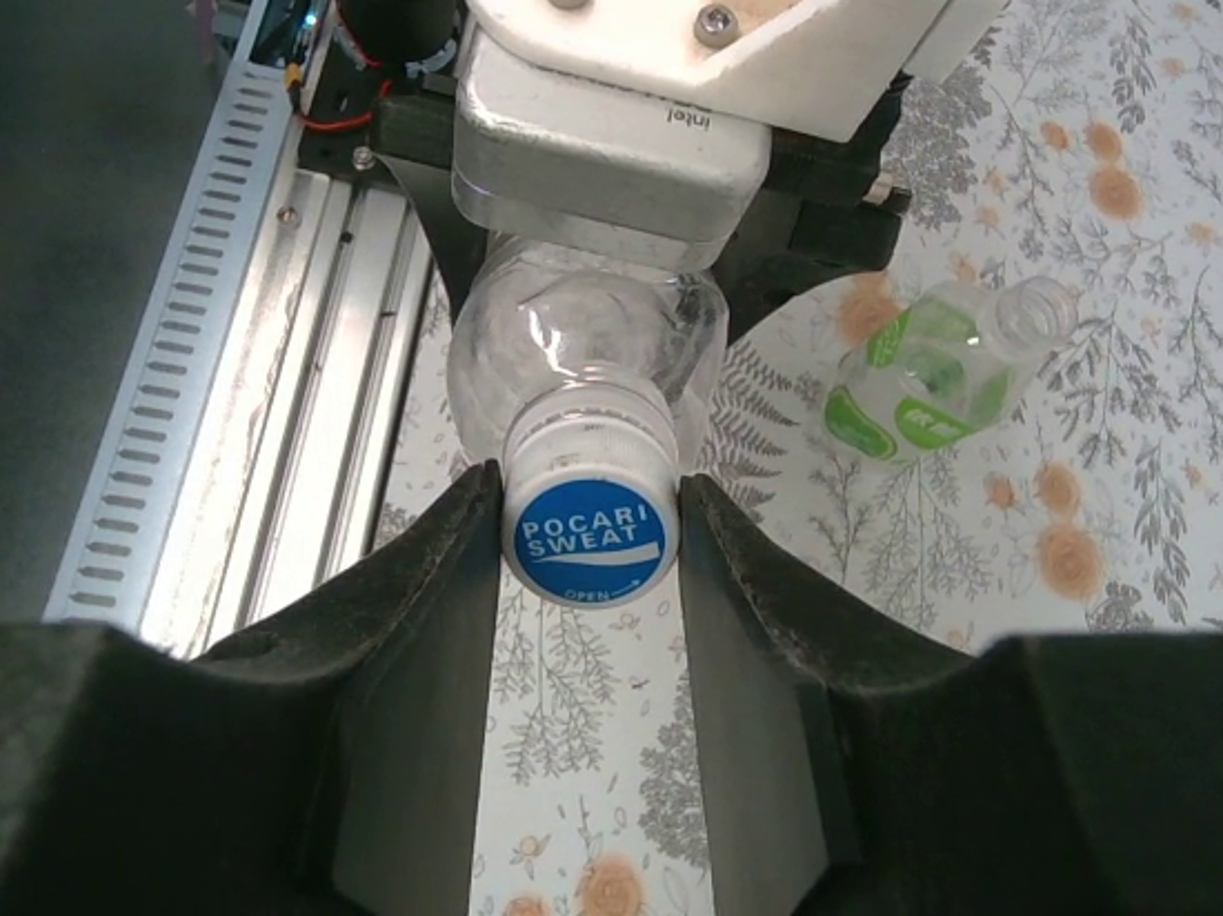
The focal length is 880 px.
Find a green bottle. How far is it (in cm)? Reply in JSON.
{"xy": [943, 372], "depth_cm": 38.3}
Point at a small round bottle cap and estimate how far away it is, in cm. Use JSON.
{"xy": [588, 470], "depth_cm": 13.6}
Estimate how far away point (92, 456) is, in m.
0.41
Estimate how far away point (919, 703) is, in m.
0.04
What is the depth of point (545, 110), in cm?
11.1
